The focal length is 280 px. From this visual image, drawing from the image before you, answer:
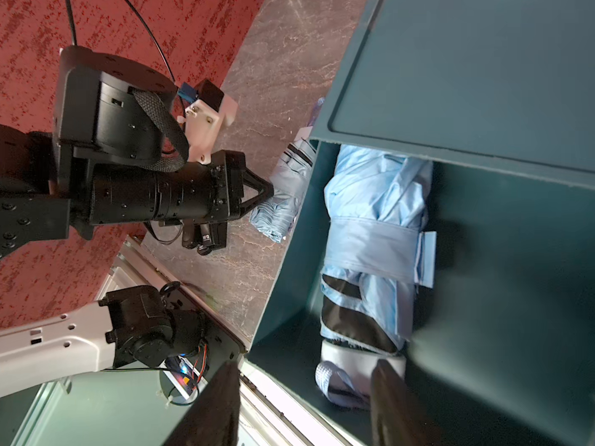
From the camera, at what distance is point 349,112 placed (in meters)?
0.18

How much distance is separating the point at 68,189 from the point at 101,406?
0.51 metres

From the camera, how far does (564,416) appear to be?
153 mm

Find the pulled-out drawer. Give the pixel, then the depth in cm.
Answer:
[557, 318], 16.2 cm

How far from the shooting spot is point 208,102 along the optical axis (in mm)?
303

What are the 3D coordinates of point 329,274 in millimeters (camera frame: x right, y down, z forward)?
(21, 31, 184)

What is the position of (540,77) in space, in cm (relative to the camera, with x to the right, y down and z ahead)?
(11.9, -6.6, 13.6)

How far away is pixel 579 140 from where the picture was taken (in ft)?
0.40

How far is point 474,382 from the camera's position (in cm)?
17.7

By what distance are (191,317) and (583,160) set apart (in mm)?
464

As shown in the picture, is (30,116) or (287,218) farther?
(30,116)

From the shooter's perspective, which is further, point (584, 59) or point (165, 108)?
point (165, 108)

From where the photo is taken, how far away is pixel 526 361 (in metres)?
0.17

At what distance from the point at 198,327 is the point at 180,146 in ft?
1.01

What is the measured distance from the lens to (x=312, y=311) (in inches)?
9.13

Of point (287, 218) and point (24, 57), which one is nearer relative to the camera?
point (287, 218)

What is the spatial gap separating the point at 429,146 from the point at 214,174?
210mm

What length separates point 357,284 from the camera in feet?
0.57
